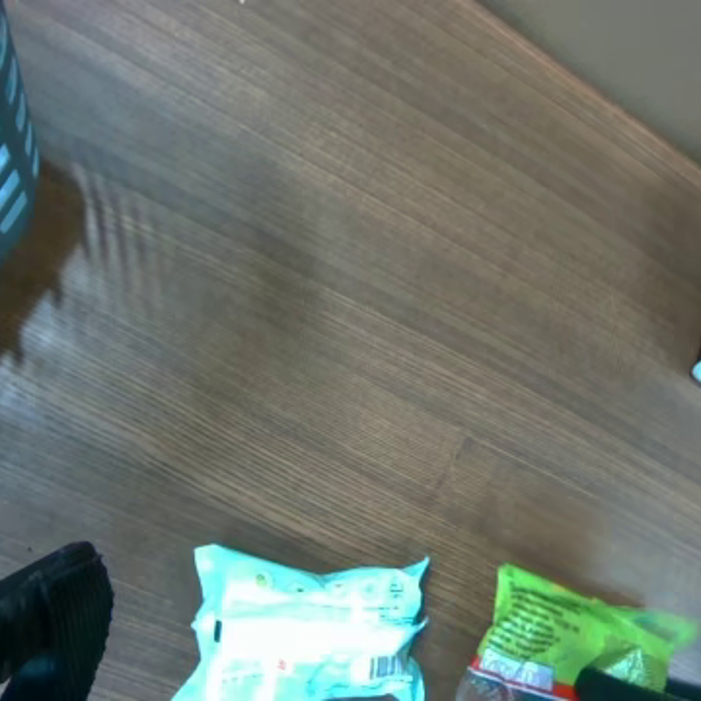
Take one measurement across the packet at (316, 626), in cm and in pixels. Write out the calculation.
Real span ≈ 11.4 cm
Opposite edges: (193, 623), (419, 629)
Span in pixels = √((419 - 193)² + (629 - 623)²) = 226 px
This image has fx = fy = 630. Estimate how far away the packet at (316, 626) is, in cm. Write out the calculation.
Depth = focal length × real span / span in pixels = 630 × 11.4 / 226 = 31.8 cm
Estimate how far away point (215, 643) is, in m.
0.303
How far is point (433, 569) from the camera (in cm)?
37.2
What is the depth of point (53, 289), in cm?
33.3
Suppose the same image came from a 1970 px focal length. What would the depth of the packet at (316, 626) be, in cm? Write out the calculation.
Depth = focal length × real span / span in pixels = 1970 × 11.4 / 226 = 99.4 cm
